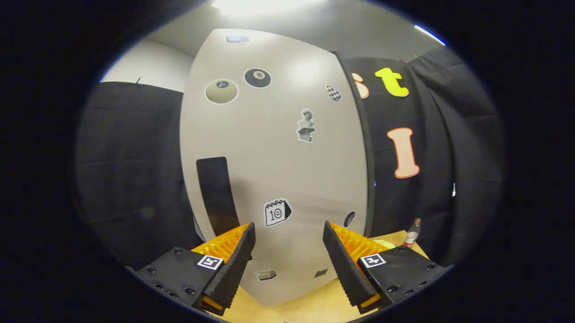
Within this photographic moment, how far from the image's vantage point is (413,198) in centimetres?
65.1

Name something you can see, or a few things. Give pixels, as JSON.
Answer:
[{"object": "calendar sticker", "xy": [277, 212]}, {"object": "dark upright handle", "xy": [218, 195]}, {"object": "cabinet door", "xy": [274, 148]}, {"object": "small bottle", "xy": [412, 233]}, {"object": "black cloth wall", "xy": [130, 179]}, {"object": "billiard-ball sticker", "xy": [257, 77]}]

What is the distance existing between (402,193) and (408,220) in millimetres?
230

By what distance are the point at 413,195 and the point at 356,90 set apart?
785 millimetres

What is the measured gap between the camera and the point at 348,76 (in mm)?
315

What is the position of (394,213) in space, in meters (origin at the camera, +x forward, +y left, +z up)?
(0.701, -0.636, -0.328)

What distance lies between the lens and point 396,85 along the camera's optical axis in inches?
24.56

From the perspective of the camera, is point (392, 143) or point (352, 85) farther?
point (392, 143)

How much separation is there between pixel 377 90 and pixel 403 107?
0.205 metres

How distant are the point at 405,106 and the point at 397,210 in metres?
0.743

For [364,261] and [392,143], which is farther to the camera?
[392,143]

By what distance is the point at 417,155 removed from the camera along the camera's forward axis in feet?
2.064

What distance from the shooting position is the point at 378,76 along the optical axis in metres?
0.663

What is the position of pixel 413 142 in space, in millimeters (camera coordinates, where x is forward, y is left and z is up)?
(633, -723, 166)

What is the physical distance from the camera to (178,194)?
0.706m

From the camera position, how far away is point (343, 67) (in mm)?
312

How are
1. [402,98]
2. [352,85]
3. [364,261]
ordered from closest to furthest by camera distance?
1. [364,261]
2. [352,85]
3. [402,98]

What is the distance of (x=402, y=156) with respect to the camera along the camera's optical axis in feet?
2.203
